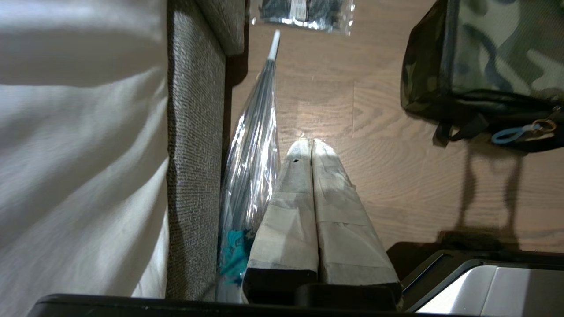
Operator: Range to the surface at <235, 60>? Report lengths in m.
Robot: Approximately 0.638 meters.
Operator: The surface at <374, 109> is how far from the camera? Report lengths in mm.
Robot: The camera is 622 millimeters from the surface at <374, 109>.
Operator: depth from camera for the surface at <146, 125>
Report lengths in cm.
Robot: Depth: 24.4 centimeters.
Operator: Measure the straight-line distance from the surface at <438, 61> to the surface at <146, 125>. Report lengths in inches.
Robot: Roughly 18.3 inches.
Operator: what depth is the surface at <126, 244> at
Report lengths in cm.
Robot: It's roughly 20.9 centimeters from the lens.
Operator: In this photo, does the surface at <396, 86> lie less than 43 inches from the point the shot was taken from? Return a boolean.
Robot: true
